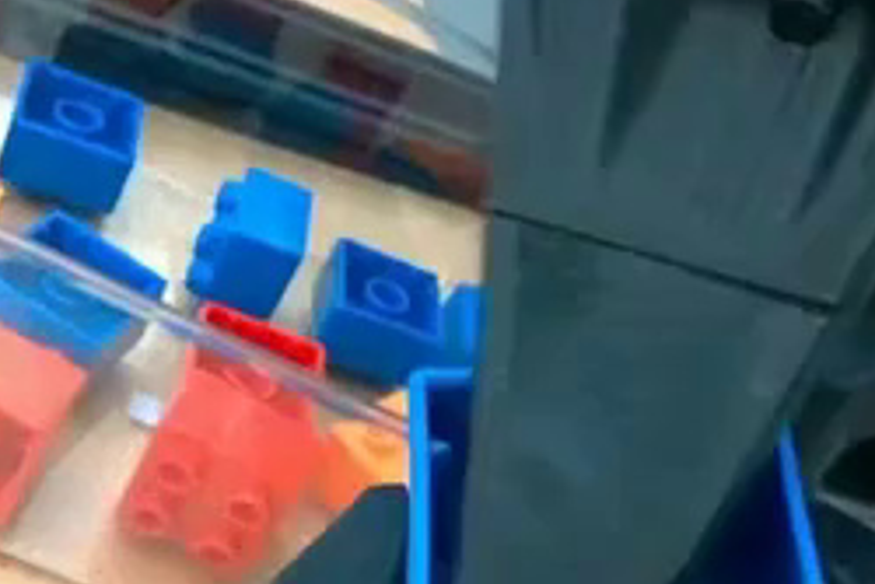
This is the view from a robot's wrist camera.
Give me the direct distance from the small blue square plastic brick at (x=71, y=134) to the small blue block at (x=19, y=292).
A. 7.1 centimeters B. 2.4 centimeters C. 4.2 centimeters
A. 7.1 centimeters
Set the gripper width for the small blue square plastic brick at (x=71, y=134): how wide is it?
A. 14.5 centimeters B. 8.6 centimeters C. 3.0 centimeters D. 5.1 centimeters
C. 3.0 centimeters
